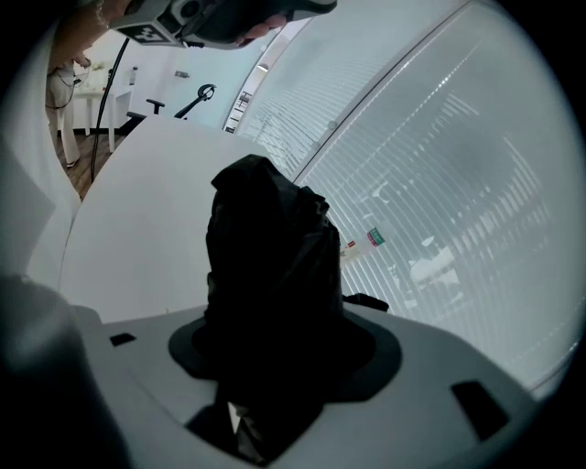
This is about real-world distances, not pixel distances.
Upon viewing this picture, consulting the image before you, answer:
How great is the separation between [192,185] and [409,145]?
61.2 cm

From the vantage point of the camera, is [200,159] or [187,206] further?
[200,159]

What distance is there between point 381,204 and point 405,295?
0.916 ft

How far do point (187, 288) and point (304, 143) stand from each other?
665mm

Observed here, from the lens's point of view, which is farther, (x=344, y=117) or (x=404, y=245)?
(x=344, y=117)

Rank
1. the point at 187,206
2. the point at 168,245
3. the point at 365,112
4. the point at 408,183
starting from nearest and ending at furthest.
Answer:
the point at 168,245 → the point at 187,206 → the point at 408,183 → the point at 365,112

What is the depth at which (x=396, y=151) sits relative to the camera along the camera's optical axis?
12.65 inches

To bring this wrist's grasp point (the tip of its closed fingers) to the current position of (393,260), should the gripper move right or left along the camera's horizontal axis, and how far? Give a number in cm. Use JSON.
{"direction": "right", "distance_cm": 30.2}

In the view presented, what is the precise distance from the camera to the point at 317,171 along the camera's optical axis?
52.1 cm

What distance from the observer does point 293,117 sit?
2.013ft

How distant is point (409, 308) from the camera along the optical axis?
30.3 cm

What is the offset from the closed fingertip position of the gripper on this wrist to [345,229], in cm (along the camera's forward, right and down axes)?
(34.2, 18.5, -6.6)

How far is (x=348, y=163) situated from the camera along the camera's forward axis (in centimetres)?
43.6

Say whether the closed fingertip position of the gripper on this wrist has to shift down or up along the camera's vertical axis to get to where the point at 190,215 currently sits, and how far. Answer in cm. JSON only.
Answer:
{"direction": "up", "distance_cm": 9.1}

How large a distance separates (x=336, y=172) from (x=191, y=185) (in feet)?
1.52

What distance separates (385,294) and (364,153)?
458 millimetres

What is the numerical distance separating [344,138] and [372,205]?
27.3 cm

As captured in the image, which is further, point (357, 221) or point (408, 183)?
point (357, 221)

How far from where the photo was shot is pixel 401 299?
32.4 cm

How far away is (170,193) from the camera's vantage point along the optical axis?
0.833 ft

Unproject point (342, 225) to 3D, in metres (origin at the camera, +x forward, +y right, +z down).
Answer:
(0.456, 0.171, -0.026)

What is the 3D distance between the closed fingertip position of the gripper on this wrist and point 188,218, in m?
0.27

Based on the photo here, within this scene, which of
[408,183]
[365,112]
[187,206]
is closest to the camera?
[187,206]

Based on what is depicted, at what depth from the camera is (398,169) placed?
1.063ft

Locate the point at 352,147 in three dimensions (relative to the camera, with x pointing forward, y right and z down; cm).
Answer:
(42.0, 21.0, -30.5)

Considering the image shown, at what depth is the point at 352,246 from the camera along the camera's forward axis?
29.0 cm

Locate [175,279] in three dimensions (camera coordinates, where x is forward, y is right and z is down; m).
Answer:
(0.180, -0.192, 0.076)
